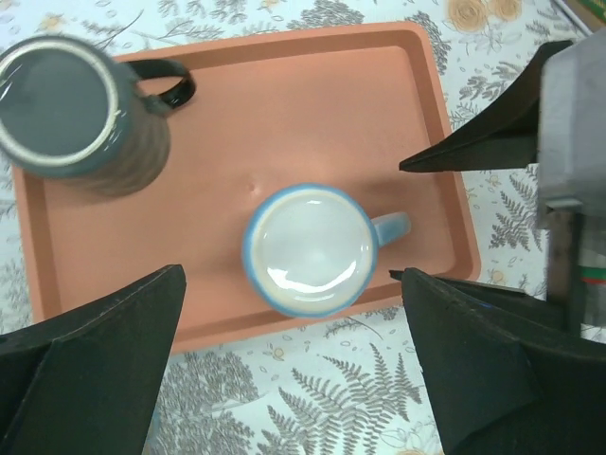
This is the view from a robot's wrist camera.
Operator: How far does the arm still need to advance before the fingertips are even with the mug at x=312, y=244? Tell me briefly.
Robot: It's 5.2 cm.
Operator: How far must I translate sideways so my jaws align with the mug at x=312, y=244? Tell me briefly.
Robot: 1.1 cm to the right, more or less.
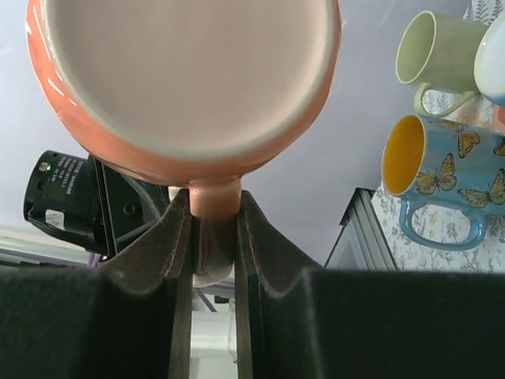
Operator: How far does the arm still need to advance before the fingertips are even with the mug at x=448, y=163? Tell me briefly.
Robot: It's 14.5 cm.
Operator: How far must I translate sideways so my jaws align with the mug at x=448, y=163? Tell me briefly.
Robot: 20.8 cm to the right, more or less.
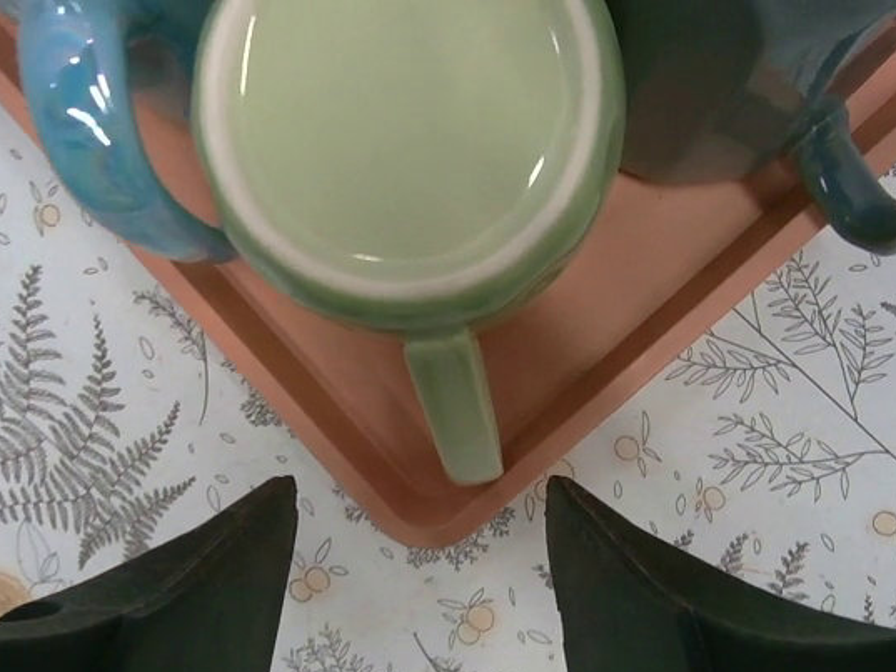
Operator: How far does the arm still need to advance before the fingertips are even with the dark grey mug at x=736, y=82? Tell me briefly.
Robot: It's 5.6 cm.
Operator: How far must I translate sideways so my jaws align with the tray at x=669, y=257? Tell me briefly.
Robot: 7.5 cm to the right, more or less.
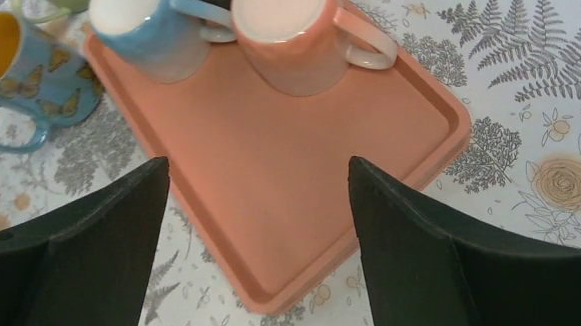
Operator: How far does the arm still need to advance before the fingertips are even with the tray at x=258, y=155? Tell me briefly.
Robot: It's 11.8 cm.
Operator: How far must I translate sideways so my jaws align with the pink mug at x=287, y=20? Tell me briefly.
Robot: 2.0 cm to the right, more or less.
